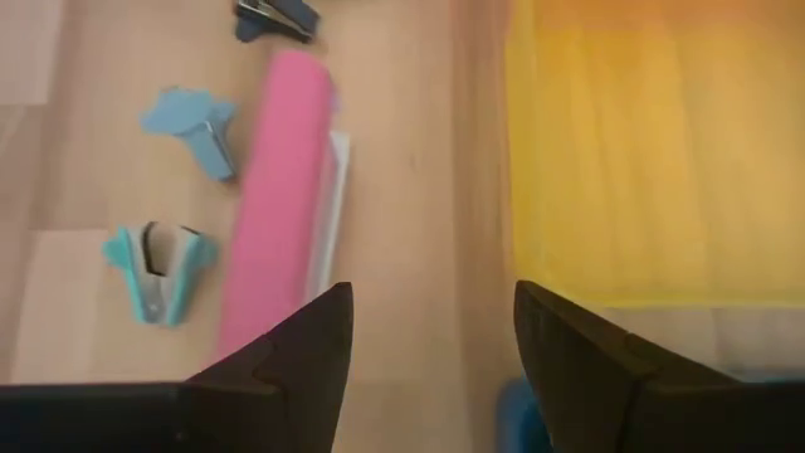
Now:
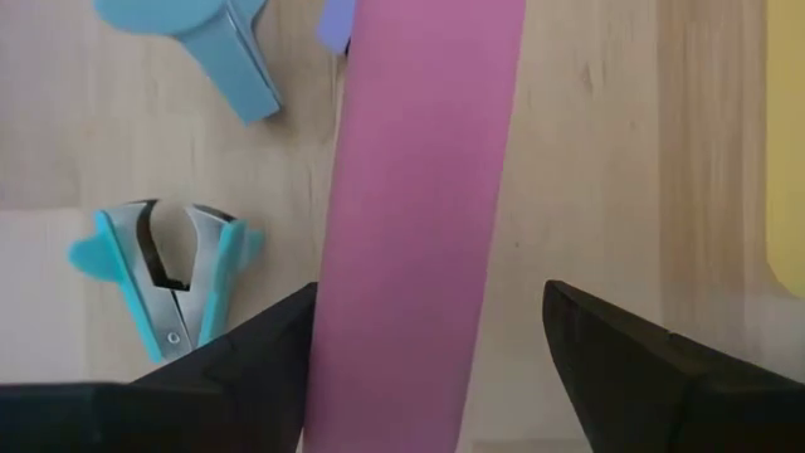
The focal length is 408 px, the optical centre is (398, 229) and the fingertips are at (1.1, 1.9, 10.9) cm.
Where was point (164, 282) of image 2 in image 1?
[152, 271]
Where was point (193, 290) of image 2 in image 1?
[168, 277]
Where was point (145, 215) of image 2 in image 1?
[147, 230]
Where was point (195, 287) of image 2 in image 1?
[170, 275]
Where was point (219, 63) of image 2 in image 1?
[200, 149]
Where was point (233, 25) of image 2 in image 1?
[211, 131]
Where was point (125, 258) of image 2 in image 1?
[131, 254]
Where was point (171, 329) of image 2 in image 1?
[153, 301]
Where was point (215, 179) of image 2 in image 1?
[192, 212]
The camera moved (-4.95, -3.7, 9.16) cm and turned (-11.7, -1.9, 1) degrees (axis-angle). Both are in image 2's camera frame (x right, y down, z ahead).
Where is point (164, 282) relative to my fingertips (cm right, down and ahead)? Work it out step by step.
Same point in image 1: (152, 271)
Lens distortion: small
With the camera's turn undone = (152, 271) rotated by (11.7, 1.9, -1) degrees = (170, 191)
Parallax in y = 191 - 282 = -91 px
Pixels from centre = 191 - 229 = -38 px
Depth = (focal length * move down - pixels from centre * move ahead) / parallax = (408 * (-3.7) - (-38) * 9.16) / (-91) = (-1509.6 - (-348.08)) / (-91) = -1161.52 / (-91) = 12.8 cm
Right of the camera = (x - centre x) * depth / focal length = (164 - 398) * 12.8 / 408 = -7.3 cm
Down from the camera = (y - centre y) * depth / focal length = (282 - 229) * 12.8 / 408 = 1.7 cm
From the fingertips = (right, down, depth) - fingertips = (-7.3, 1.7, 12.8) - (1.1, 1.9, 10.9) = (-8.4, -0.2, 1.9) cm
Would closing now pinch that exact spot? no
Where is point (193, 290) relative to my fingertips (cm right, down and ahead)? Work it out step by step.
Same point in image 1: (168, 277)
Lens distortion: small
With the camera's turn undone = (168, 277) rotated by (11.7, 1.9, -1) degrees = (187, 197)
Parallax in y = 197 - 290 = -93 px
Pixels from centre = 197 - 229 = -32 px
Depth = (focal length * move down - pixels from centre * move ahead) / parallax = (408 * (-3.7) - (-32) * 9.16) / (-93) = (-1509.6 - (-293.12)) / (-93) = -1216.48 / (-93) = 13.1 cm
Right of the camera = (x - centre x) * depth / focal length = (193 - 398) * 13.1 / 408 = -6.6 cm
Down from the camera = (y - centre y) * depth / focal length = (290 - 229) * 13.1 / 408 = 2.0 cm
From the fingertips = (right, down, depth) - fingertips = (-6.6, 2.0, 13.1) - (1.1, 1.9, 10.9) = (-7.7, 0.1, 2.2) cm
Would closing now pinch that exact spot? no
